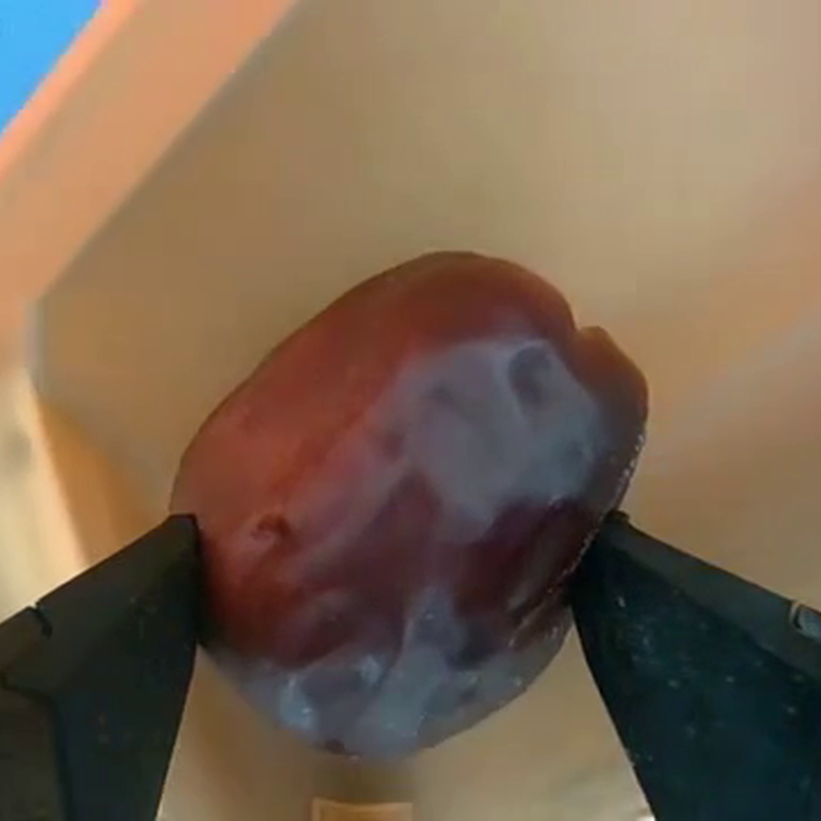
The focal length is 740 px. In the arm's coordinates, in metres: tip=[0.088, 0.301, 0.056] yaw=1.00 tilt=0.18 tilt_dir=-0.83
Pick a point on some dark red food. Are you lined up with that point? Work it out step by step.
Dark red food: at (411, 491)
Where the gripper would land: (381, 537)
Error right in the image ≈ 0.003 m
Error up in the image ≈ 0.016 m
Image right, in the arm's axes = (cos(yaw), sin(yaw)) = (cos(1.00), sin(1.00)) = (0.540, 0.841)
Image up, in the arm's axes = (-sin(yaw), cos(yaw)) = (-0.841, 0.540)
Move = error right × image right + error up × image up = 0.003 × (0.540, 0.841) + 0.016 × (-0.841, 0.540) = (-0.012, 0.011) m
Goal = tip + move = (0.088, 0.301) + (-0.012, 0.011) = (0.076, 0.312) m
Length of the move = √((-0.012)² + 0.011²) = 0.016 m
Lined up (within 0.02 m)? 0.016 < 0.02, so yes
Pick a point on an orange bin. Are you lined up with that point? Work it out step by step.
Orange bin: at (147, 206)
Where the gripper would land: (381, 537)
Error right in the image ≈ -0.045 m
Error up in the image ≈ 0.034 m
Image right, in the arm's axes = (cos(yaw), sin(yaw)) = (cos(1.00), sin(1.00)) = (0.540, 0.841)
Image up, in the arm's axes = (-sin(yaw), cos(yaw)) = (-0.841, 0.540)
Move = error right × image right + error up × image up = -0.045 × (0.540, 0.841) + 0.034 × (-0.841, 0.540) = (-0.053, -0.019) m
Goal = tip + move = (0.088, 0.301) + (-0.053, -0.019) = (0.035, 0.282) m
Length of the move = √((-0.053)² + (-0.019)²) = 0.056 m
Lined up (within 0.02 m)? 0.056 ≥ 0.02, so no
